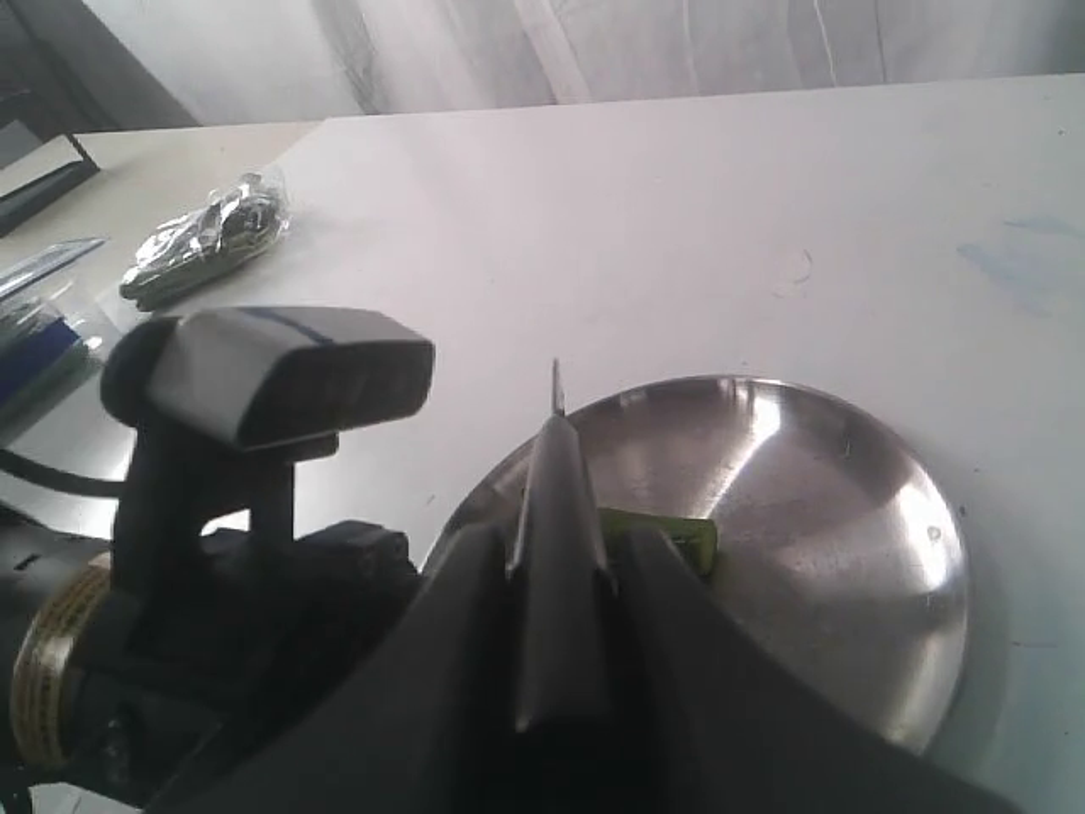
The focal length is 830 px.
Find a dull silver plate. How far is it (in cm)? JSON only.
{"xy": [841, 572], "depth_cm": 35.9}
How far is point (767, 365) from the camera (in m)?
0.480
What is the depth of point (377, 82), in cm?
129.7
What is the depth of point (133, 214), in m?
1.236
